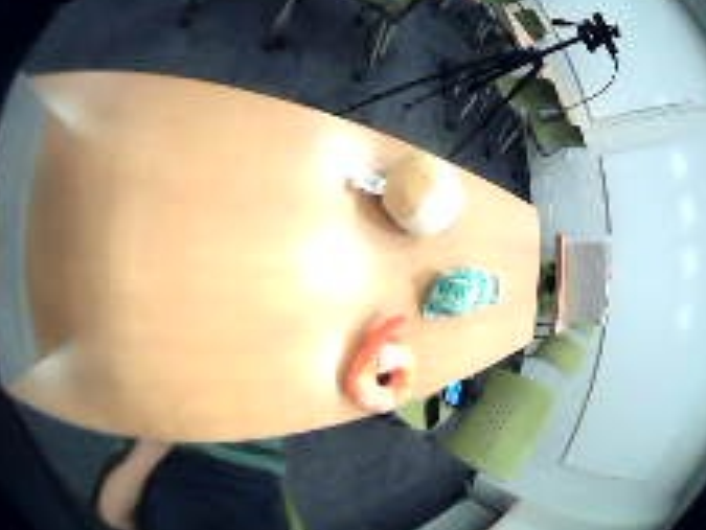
Guess how far point (309, 192) is from the lens. [cm] Roughly is fine.
Answer:
30cm
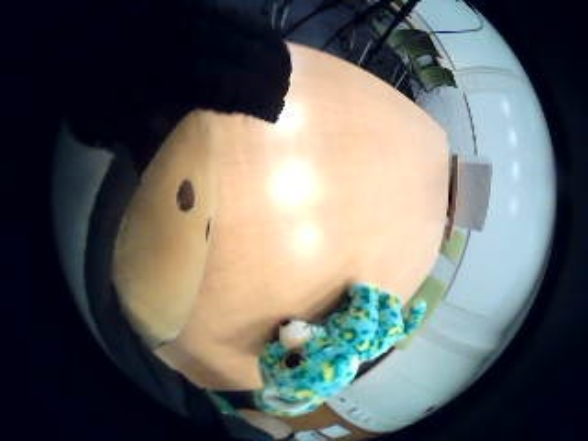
Guess how far point (361, 320) is from the lens. [cm] Roughly is fine.
Answer:
9cm
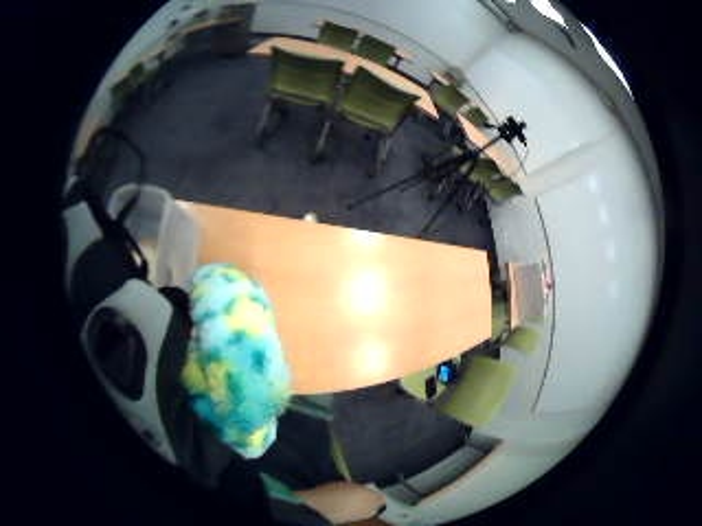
Guess how far point (468, 257) is from the lens. [cm] Roughly is fine.
Answer:
70cm
